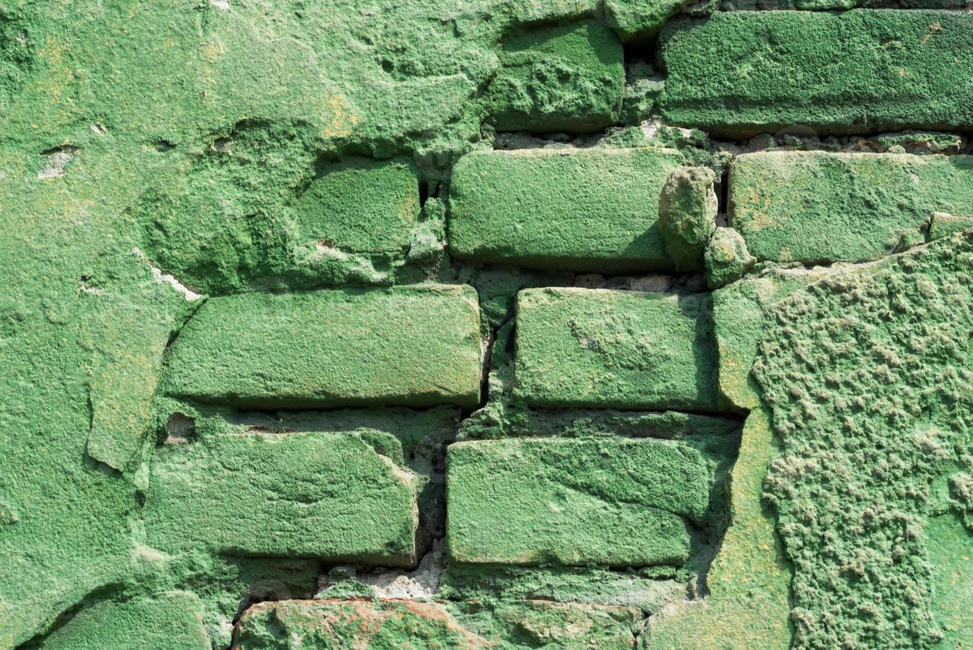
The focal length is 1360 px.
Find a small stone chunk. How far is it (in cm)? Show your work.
Position in the image: (688, 215)
Opposite edges: (683, 270), (691, 168)
Size in the image = sqrt((691 - 683)**2 + (270 - 168)**2) = 102 px
Actual size ~ 7.3 cm
Distance from the camera = focal length * actual size / size in the image = 1360 * 7.3 / 102 = 97.3 cm
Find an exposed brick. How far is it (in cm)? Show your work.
Position in the image: (333, 349)
Opposite edges: (170, 358), (478, 341)
Size in the image = sqrt((478 - 170)**2 + (358 - 341)**2) = 308 px
Actual size ~ 22.4 cm
Distance from the camera = focal length * actual size / size in the image = 1360 * 22.4 / 308 = 98.9 cm
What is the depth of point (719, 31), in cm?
102.7
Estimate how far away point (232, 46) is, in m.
1.00
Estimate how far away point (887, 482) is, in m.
0.94
